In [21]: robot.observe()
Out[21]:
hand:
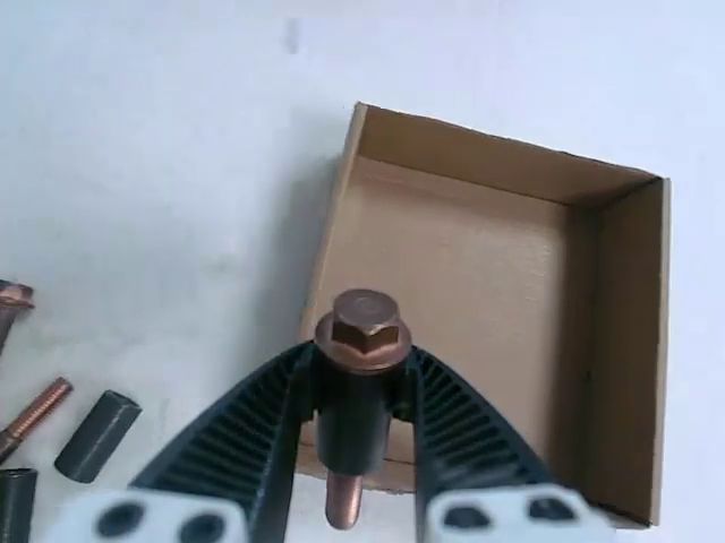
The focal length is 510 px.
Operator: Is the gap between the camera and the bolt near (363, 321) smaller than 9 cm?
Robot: No
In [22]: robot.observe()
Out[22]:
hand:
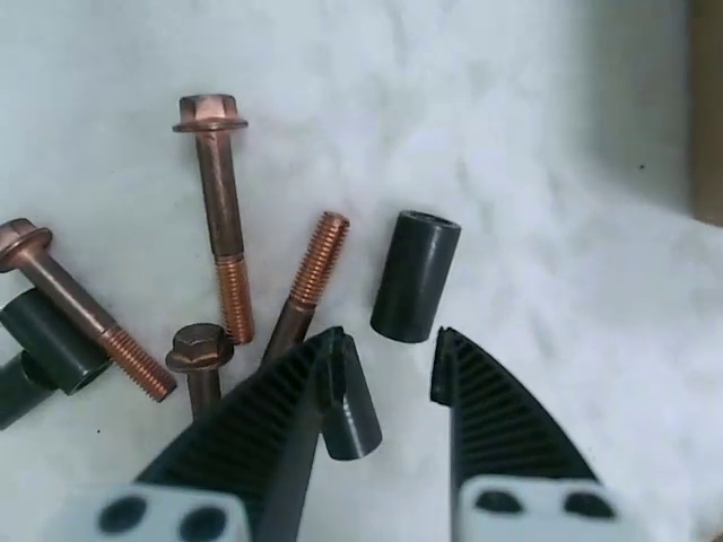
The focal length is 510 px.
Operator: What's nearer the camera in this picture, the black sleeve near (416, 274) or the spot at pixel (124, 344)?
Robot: black sleeve near (416, 274)
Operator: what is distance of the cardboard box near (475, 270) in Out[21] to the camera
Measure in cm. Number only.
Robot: 26.0
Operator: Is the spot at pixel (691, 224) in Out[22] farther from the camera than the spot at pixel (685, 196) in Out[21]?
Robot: No
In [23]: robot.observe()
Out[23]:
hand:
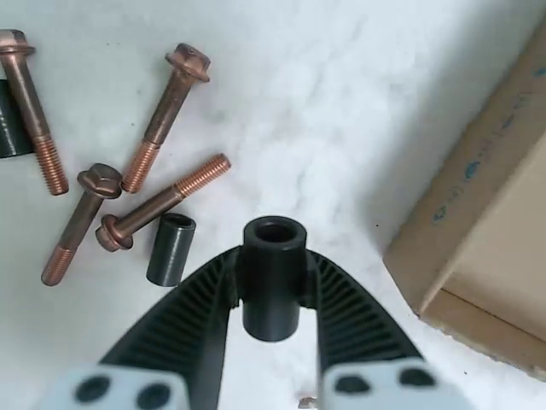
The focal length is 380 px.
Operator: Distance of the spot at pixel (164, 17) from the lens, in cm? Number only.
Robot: 16.9
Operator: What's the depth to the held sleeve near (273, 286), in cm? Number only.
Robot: 11.9
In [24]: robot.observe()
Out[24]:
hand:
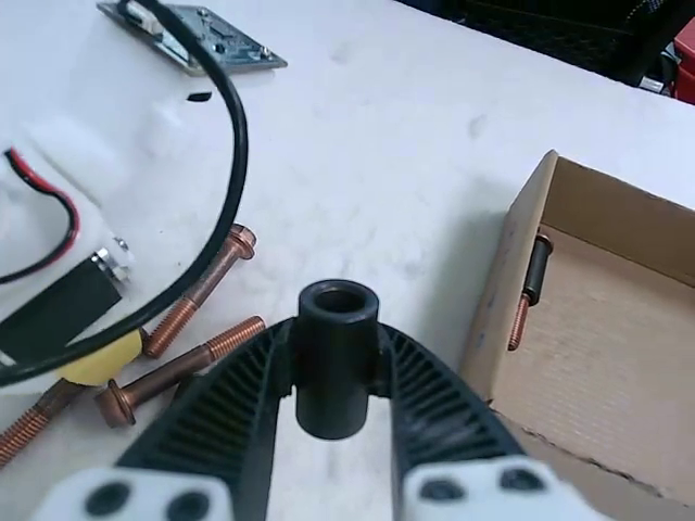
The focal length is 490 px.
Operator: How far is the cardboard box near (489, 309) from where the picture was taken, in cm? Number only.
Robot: 24.0
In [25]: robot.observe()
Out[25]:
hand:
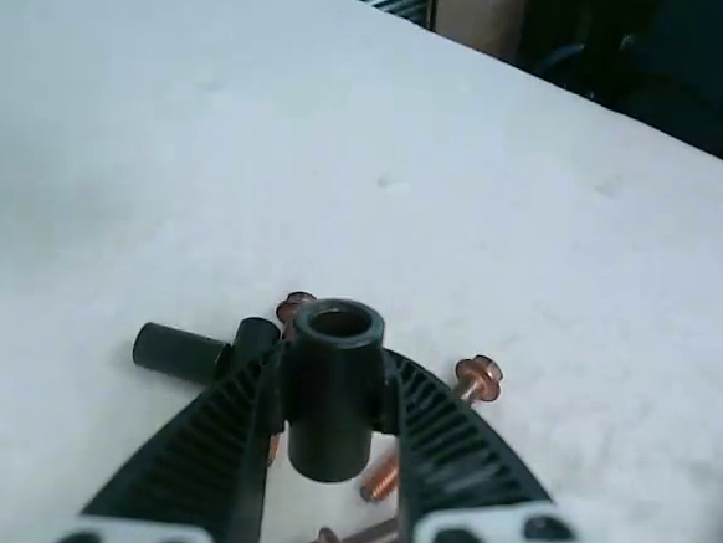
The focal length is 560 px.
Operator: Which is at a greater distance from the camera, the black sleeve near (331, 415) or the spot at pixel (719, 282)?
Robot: spot at pixel (719, 282)
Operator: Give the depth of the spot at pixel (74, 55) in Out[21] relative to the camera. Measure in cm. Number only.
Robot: 25.6
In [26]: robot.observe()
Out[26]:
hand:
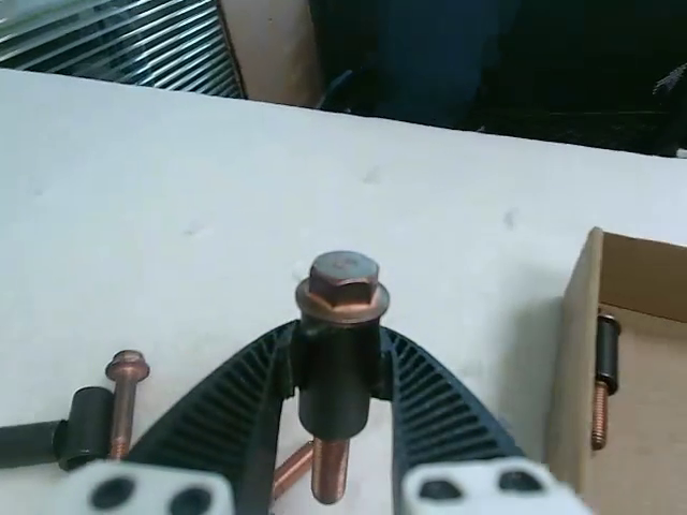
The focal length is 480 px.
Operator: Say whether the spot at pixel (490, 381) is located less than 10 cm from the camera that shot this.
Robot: No
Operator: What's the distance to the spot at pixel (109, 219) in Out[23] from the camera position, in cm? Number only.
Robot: 19.0
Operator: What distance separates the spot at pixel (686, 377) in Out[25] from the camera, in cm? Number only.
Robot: 25.7
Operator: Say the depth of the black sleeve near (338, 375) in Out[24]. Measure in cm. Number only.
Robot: 12.1
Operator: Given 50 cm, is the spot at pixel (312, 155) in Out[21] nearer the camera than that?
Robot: Yes
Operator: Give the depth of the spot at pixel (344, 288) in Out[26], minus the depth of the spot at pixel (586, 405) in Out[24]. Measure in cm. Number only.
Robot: -13.1
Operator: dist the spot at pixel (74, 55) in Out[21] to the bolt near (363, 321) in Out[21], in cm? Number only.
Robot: 23.8
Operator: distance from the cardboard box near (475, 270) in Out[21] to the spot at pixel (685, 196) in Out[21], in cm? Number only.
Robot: 13.5
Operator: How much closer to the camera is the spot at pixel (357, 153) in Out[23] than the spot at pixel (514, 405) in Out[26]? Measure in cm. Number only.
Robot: 5.3
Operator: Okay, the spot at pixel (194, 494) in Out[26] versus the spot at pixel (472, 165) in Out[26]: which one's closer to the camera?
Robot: spot at pixel (194, 494) in Out[26]
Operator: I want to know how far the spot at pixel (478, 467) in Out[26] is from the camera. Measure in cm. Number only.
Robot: 7.8
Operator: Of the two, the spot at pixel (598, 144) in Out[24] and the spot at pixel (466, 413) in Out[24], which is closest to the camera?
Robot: spot at pixel (466, 413) in Out[24]
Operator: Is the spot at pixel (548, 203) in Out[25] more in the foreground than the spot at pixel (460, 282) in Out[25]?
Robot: No
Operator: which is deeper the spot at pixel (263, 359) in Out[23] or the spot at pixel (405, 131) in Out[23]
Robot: spot at pixel (263, 359) in Out[23]
